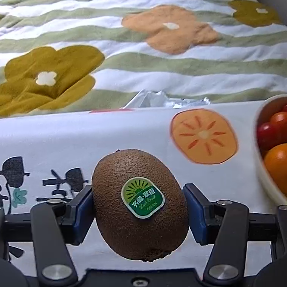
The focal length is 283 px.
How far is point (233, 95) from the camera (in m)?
0.639
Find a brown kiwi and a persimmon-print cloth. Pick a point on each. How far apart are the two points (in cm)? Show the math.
Brown kiwi: at (141, 204), depth: about 12.6 cm
Persimmon-print cloth: at (54, 145), depth: about 29.8 cm
Difference in the image plane: about 9.5 cm
Depth difference = 29.8 - 12.6 = 17.2 cm
Straight-line distance = sqrt(difference in the image plane^2 + depth difference^2) = sqrt(9.5^2 + 17.2^2) = 19.6 cm
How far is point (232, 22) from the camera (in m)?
0.887
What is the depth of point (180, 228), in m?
0.127
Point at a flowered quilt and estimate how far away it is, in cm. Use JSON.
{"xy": [88, 35], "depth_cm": 73.8}
